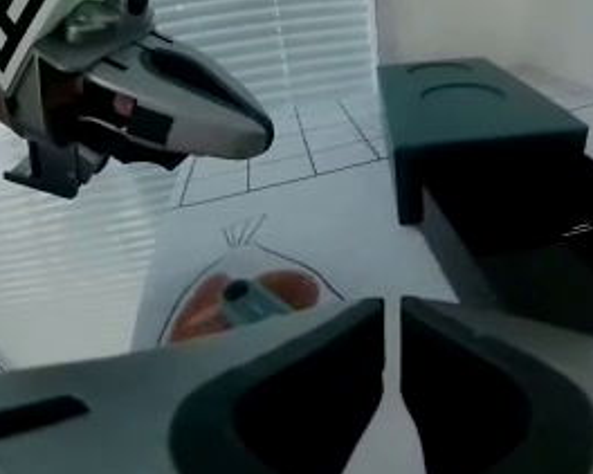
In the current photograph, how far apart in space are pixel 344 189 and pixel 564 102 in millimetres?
349

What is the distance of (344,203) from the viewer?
29.1 cm

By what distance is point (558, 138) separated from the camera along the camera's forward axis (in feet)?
0.602

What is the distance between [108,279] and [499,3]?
93.9 centimetres

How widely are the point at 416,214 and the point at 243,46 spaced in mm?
405

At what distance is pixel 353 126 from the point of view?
0.411 metres

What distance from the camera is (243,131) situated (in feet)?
0.621

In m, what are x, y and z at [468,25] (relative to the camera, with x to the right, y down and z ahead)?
(0.282, -0.352, 0.447)

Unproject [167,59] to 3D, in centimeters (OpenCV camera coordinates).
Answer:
(-8.9, -10.8, 20.2)

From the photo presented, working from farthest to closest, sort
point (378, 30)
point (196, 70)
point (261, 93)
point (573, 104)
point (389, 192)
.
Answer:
point (261, 93)
point (378, 30)
point (573, 104)
point (389, 192)
point (196, 70)

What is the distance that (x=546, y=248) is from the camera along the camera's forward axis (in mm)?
199

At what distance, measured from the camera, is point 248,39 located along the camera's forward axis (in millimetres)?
473

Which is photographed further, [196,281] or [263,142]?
[196,281]

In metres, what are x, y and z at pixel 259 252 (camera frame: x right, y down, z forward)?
(-0.028, 0.012, 0.267)

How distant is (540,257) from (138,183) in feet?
1.990

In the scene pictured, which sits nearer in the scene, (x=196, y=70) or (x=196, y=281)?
(x=196, y=70)

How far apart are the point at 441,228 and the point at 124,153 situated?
21.9 centimetres

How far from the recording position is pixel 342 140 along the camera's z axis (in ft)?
1.262

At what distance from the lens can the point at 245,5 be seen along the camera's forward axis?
441mm

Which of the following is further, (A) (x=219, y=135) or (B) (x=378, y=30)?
(B) (x=378, y=30)

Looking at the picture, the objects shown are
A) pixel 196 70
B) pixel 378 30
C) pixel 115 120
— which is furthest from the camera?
pixel 378 30

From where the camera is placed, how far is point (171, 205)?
346 mm

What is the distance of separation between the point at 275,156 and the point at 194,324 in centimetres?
21.9
